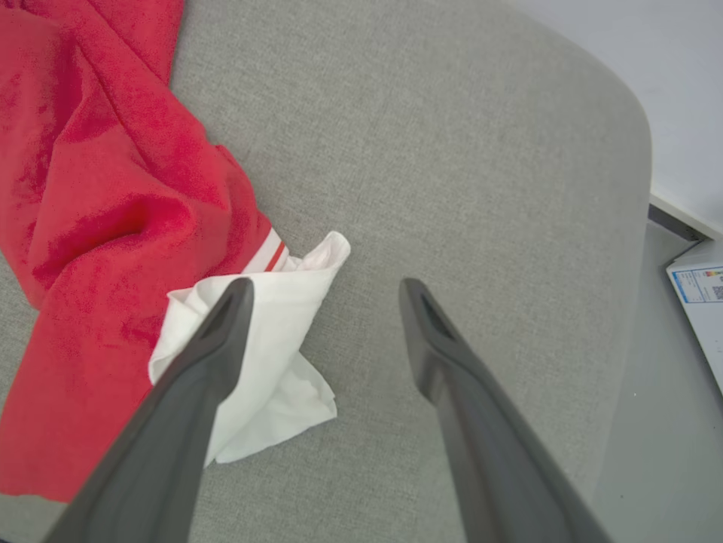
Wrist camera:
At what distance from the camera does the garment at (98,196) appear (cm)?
15.7cm.
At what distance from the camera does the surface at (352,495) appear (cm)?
22.7cm.
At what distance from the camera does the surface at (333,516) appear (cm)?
22.3cm.
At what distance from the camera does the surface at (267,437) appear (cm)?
20.7cm.
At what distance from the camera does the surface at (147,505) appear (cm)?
5.2cm.
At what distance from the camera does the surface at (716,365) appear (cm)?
80.7cm.
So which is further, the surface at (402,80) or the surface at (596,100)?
The surface at (596,100).
